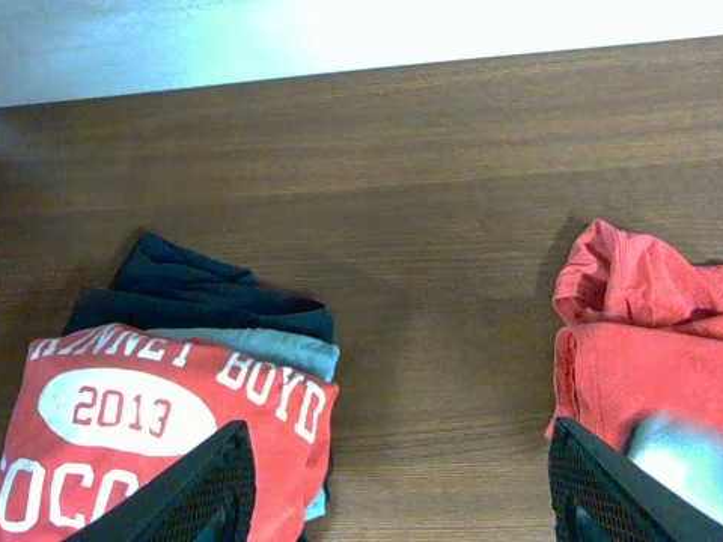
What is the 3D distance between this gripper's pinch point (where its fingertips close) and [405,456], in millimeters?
386

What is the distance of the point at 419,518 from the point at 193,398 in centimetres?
22.8

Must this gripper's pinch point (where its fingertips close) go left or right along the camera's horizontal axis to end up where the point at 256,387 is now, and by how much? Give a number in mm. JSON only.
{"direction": "left", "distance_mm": 86}

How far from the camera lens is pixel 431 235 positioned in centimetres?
50.1

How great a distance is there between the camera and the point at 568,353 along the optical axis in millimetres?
431

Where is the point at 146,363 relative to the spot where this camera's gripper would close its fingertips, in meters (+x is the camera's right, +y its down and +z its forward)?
(-0.169, 0.036, 0.290)

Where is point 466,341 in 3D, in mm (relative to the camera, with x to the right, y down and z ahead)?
(102, 68, 469)

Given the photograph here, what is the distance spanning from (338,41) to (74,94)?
333 millimetres

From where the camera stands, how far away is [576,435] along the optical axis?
0.262ft

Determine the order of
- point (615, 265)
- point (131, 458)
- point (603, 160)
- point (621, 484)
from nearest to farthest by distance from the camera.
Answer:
point (621, 484)
point (131, 458)
point (615, 265)
point (603, 160)

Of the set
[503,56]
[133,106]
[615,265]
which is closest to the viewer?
[615,265]

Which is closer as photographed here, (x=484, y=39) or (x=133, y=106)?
(x=484, y=39)

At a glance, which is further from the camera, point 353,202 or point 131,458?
point 353,202

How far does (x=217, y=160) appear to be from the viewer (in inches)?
22.33

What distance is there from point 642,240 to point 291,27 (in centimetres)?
40.8

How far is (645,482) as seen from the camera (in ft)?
0.210

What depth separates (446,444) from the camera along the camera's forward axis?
17.67 inches

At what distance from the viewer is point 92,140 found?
0.604 m

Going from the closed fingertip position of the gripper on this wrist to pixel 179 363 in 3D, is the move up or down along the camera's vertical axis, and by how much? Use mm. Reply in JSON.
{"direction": "down", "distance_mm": 36}

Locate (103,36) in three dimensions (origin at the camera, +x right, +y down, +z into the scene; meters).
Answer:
(-0.264, -0.241, 0.523)

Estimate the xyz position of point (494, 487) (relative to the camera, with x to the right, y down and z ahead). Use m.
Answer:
(0.121, 0.196, 0.433)

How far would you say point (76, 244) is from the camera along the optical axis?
571mm

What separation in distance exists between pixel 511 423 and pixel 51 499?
1.217ft

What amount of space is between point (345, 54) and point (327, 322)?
11.73 inches

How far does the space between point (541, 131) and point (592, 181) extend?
7.6 cm

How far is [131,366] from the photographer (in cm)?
38.6

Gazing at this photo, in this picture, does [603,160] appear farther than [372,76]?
No
